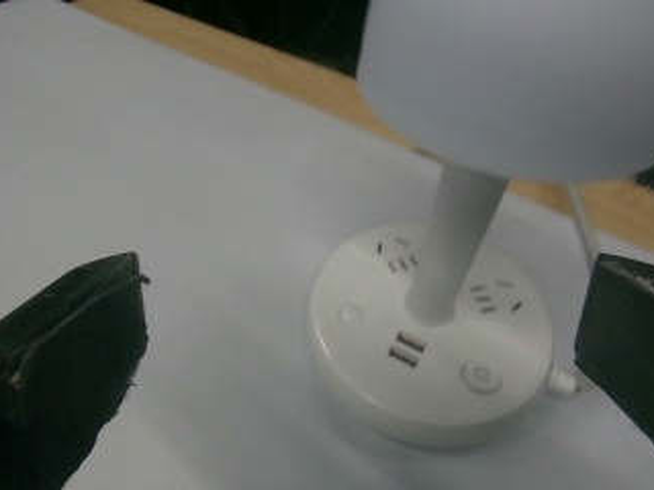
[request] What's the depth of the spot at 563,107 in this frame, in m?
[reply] 0.10 meters
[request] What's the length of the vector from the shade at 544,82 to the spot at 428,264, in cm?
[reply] 10 centimeters
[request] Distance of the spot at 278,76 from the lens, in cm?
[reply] 46 centimeters
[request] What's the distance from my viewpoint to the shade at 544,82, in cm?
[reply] 10 centimeters
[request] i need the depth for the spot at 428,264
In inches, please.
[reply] 7 inches
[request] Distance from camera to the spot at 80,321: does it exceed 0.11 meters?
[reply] No
